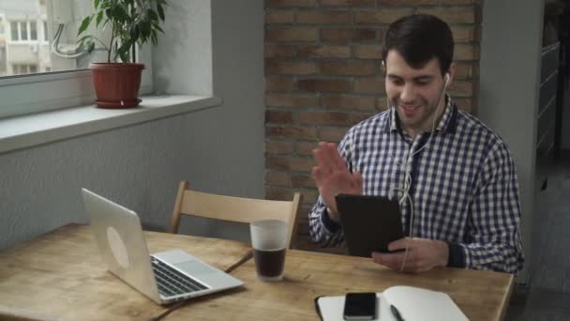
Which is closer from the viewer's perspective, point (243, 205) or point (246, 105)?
point (243, 205)

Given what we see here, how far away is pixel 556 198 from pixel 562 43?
1732 millimetres

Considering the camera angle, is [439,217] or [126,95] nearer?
[439,217]

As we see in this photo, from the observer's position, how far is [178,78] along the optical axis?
9.29 ft

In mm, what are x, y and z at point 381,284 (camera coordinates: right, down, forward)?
(196, 254, 1458)

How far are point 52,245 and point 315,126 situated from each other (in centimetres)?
154

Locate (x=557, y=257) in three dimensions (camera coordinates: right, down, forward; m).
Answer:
(1.43, 0.51, 3.74)

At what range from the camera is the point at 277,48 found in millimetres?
3092

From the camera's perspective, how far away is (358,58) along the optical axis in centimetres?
297

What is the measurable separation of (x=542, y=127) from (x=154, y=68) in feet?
7.05

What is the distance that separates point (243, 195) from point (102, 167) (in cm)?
100

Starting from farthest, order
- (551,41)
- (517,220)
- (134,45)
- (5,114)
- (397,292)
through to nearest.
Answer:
(551,41)
(134,45)
(5,114)
(517,220)
(397,292)

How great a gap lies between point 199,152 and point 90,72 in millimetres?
505

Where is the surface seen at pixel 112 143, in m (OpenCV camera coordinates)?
(-0.54, -0.05, 2.22)

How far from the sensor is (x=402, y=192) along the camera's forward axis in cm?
190

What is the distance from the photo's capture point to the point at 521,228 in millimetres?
3041

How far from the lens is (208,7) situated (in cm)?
274

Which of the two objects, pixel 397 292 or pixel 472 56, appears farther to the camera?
pixel 472 56

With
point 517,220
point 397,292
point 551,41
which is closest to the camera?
point 397,292

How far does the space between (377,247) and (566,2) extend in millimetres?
5641

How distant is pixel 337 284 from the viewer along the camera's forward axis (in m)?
1.47

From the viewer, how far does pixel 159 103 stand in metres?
2.55

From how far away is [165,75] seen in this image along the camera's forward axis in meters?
2.85
